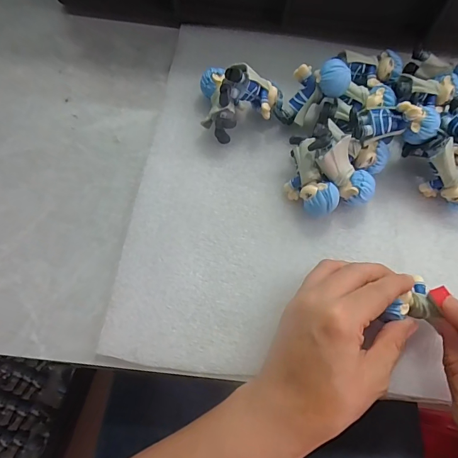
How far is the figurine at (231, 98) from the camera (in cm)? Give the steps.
Edge pixels: (202, 94), (282, 94)
Real size ~ 6.4 cm
Size in the image = 282 - 202 = 80 px
Focal length ~ 370 px
Depth = focal length * real size / size in the image = 370 * 6.4 / 80 = 29.6 cm
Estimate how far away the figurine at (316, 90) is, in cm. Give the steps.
Edge pixels: (274, 114), (346, 62)
Real size ~ 7.1 cm
Size in the image = sqrt((346 - 274)**2 + (114 - 62)**2) = 89 px
Depth = focal length * real size / size in the image = 370 * 7.1 / 89 = 29.5 cm
